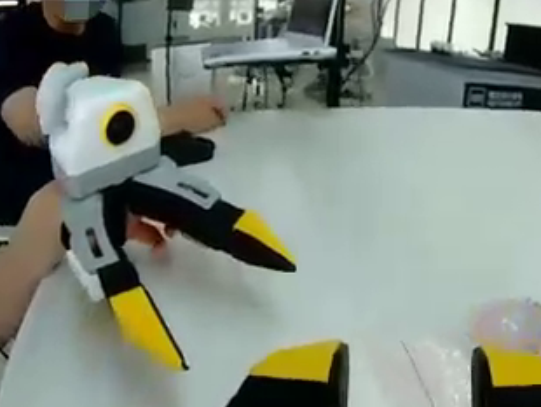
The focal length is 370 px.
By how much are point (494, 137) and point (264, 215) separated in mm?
519

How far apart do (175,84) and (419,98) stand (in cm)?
261.6

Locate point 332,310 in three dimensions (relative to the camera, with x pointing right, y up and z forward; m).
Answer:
(0.042, -0.077, 0.258)

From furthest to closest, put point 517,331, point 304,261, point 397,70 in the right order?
1. point 397,70
2. point 304,261
3. point 517,331

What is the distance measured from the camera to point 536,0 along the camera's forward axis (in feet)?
9.425

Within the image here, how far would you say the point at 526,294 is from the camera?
0.785 ft

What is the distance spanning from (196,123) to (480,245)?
494 millimetres

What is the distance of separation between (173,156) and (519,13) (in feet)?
14.679

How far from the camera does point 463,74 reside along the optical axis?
6.534 ft

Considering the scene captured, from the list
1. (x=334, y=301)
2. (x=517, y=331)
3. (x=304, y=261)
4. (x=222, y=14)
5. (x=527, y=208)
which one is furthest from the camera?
(x=222, y=14)

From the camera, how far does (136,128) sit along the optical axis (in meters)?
0.238

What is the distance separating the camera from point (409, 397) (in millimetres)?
184

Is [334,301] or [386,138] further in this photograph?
[386,138]

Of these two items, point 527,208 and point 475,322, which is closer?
point 475,322

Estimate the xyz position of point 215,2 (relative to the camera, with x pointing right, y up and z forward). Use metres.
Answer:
(-0.916, 2.576, 4.415)

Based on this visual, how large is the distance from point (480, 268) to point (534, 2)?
4.399m

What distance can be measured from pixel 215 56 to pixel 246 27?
4.408 meters

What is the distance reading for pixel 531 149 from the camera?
1.805 feet

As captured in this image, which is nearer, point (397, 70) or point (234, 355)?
point (234, 355)

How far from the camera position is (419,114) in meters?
0.765

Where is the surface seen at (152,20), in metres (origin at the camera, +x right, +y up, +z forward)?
(-1.939, 2.545, 4.828)

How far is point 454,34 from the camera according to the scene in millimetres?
4244

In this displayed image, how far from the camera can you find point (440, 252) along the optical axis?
30.4cm
